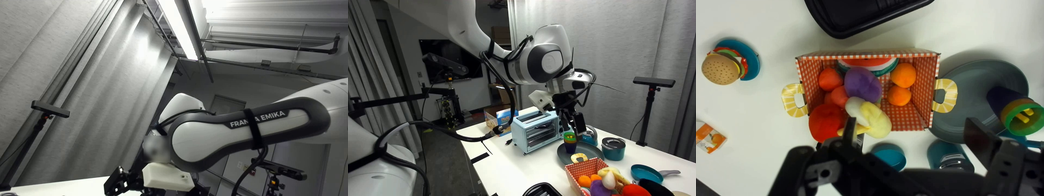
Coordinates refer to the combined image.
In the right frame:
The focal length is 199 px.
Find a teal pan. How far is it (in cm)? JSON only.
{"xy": [890, 156], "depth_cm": 62.0}
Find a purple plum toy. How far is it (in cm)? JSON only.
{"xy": [863, 84], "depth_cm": 37.2}
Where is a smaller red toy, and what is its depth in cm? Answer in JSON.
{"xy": [830, 79], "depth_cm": 42.2}
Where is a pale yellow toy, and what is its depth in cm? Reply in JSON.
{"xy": [876, 121], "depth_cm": 36.9}
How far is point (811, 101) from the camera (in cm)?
42.0
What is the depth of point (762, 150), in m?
0.613
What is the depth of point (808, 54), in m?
0.377
